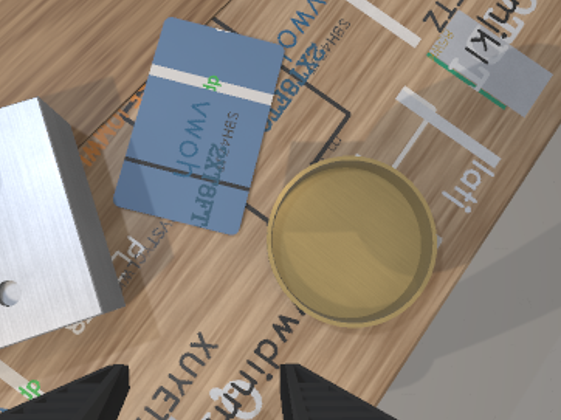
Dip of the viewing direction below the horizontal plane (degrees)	81
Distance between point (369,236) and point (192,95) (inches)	3.8
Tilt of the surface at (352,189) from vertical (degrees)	90
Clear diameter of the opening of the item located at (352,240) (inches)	2.6
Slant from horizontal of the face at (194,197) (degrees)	0
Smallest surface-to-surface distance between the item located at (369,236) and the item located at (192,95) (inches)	0.5
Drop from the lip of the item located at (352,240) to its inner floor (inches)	0.4
